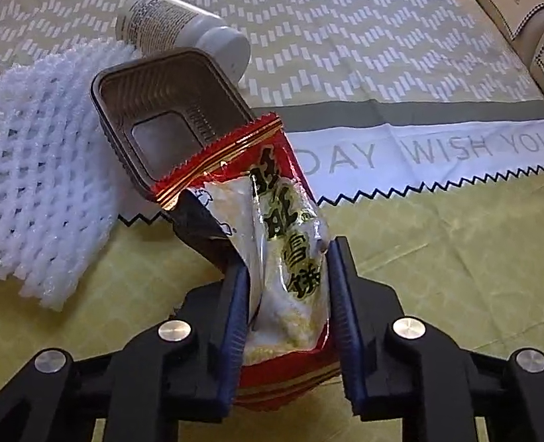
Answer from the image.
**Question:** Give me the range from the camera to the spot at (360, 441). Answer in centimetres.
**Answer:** 13.9 cm

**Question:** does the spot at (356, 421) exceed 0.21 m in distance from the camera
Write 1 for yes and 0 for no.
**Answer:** 0

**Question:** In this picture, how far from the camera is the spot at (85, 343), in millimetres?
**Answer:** 149 mm

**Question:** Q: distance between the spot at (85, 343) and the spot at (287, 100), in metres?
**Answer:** 0.180 m

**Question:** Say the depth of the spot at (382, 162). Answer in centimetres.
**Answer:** 22.3 cm

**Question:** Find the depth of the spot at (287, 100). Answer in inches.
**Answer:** 9.7 in

